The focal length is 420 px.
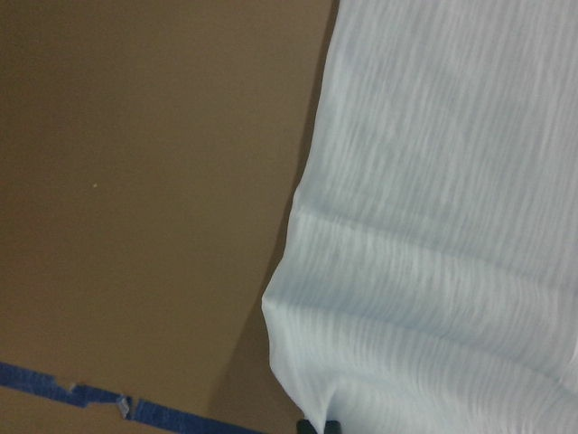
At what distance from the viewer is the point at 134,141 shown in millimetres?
184

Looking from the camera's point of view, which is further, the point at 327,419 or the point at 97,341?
the point at 97,341

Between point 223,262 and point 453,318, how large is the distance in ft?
0.364

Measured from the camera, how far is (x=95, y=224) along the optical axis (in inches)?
7.20

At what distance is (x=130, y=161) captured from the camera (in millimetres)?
184

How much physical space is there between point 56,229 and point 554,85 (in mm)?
240

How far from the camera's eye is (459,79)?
0.650 ft

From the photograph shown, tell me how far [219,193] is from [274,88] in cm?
5.3

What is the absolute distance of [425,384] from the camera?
19.6 centimetres

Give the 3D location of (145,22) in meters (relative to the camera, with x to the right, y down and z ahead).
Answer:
(-0.063, -0.087, 0.184)

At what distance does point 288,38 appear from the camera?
0.624 ft

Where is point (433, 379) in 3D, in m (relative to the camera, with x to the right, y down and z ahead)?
(0.068, 0.075, 0.197)

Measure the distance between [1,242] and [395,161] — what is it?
17.7 cm

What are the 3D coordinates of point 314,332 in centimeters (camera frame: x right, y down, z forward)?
(1.1, 5.1, 19.0)

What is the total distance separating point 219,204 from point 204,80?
5.6 cm

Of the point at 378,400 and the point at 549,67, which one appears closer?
the point at 378,400

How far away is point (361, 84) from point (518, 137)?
0.080m

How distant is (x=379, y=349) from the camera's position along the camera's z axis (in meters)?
0.195

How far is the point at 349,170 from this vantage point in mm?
193

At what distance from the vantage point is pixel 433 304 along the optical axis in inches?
7.76
